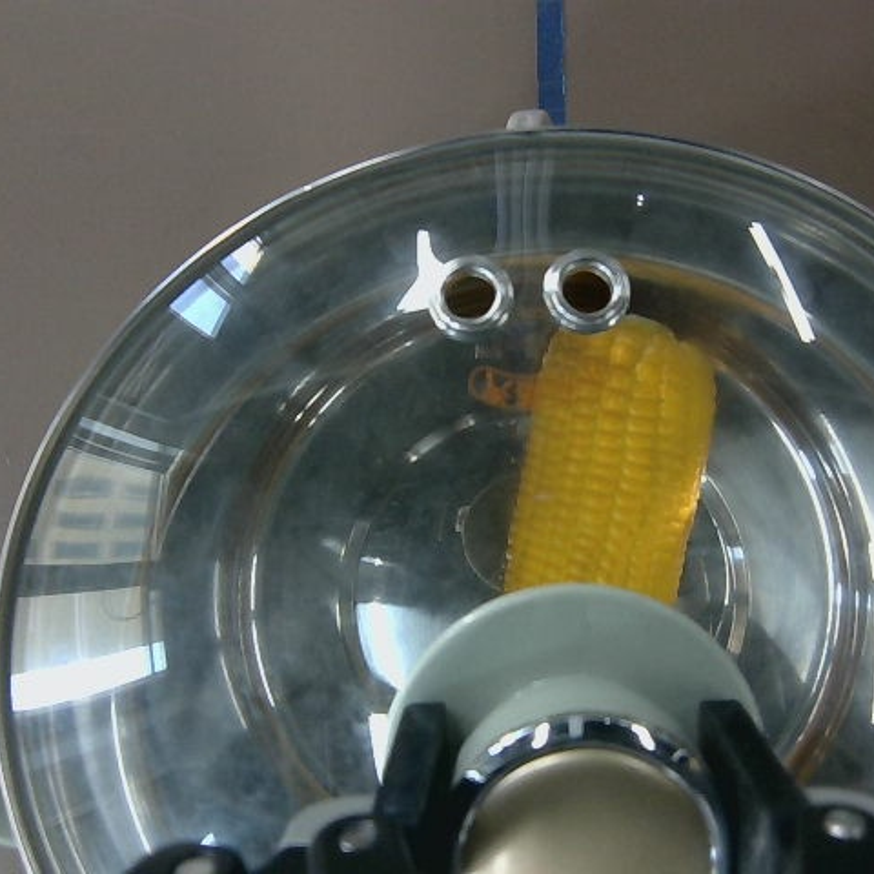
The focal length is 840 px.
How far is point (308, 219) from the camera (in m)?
0.20
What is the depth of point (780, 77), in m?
0.30
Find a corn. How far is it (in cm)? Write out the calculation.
Location: (618, 474)
Edge pixels: (527, 447), (703, 473)
Apparent size = √((703 − 527)² + (473 − 447)²) = 178 px
Real size ≈ 4.9 cm
Distance from the camera = focal length × real size ÷ apparent size = 840 × 4.9 ÷ 178 = 23.1 cm
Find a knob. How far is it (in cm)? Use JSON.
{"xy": [587, 829], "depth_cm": 12.4}
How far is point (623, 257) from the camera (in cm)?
21.2
